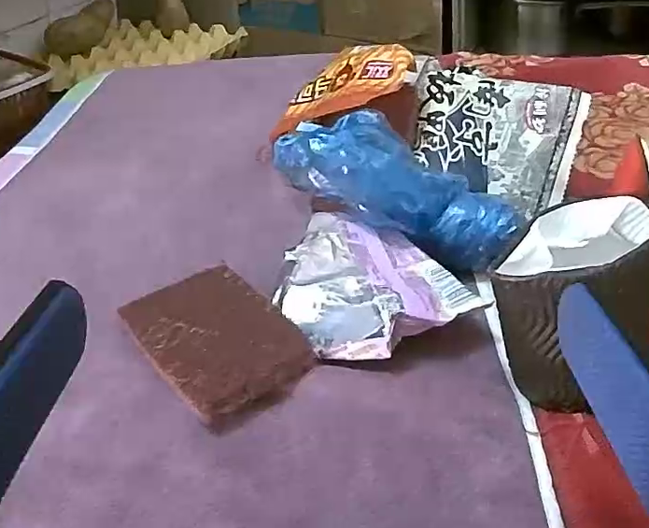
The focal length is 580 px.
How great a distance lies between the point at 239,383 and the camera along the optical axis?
0.740 ft

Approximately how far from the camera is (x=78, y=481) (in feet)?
0.667

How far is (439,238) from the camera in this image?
0.913 feet

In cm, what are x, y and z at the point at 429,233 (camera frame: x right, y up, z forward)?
(5.0, 1.4, 27.6)

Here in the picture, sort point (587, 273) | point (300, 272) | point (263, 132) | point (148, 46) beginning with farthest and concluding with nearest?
point (148, 46) → point (263, 132) → point (300, 272) → point (587, 273)

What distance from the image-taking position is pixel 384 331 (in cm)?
23.3

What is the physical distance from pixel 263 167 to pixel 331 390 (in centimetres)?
20.6

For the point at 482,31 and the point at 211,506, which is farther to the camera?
the point at 482,31

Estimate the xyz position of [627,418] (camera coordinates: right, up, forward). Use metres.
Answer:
(0.048, -0.028, 0.083)

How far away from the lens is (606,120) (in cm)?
43.7

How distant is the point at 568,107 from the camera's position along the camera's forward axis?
0.296 metres

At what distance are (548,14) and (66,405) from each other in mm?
973

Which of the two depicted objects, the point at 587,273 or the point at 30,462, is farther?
the point at 30,462

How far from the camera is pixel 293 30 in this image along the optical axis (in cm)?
87.3

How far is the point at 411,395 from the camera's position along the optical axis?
9.39 inches

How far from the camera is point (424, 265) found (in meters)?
0.263

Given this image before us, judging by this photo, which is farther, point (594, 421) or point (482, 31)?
point (482, 31)

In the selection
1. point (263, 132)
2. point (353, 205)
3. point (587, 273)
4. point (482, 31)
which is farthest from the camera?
point (482, 31)

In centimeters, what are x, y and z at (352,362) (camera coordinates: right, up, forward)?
(1.2, -4.4, 25.5)

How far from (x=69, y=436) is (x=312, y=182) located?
0.515ft

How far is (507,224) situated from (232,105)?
301mm

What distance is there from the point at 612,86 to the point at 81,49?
73.9 centimetres

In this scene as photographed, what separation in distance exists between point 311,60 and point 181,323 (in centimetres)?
37.9
